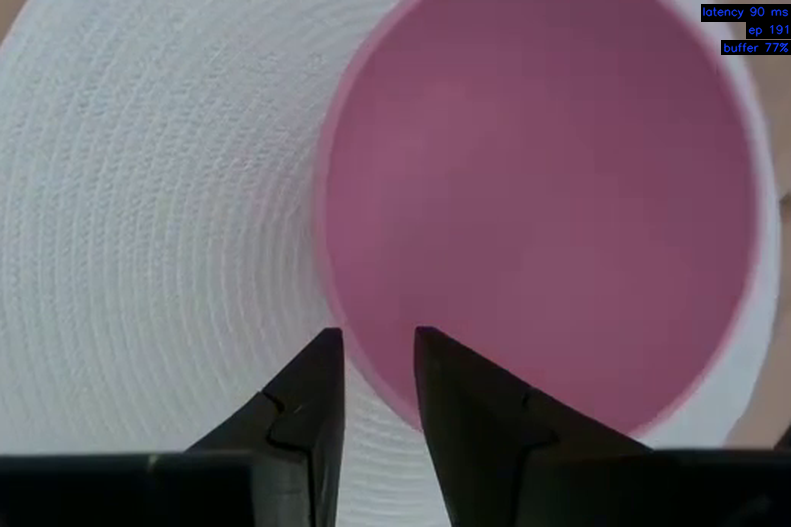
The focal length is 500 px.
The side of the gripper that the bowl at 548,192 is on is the right.
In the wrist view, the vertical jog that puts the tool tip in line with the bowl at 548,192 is 0.6 in up.
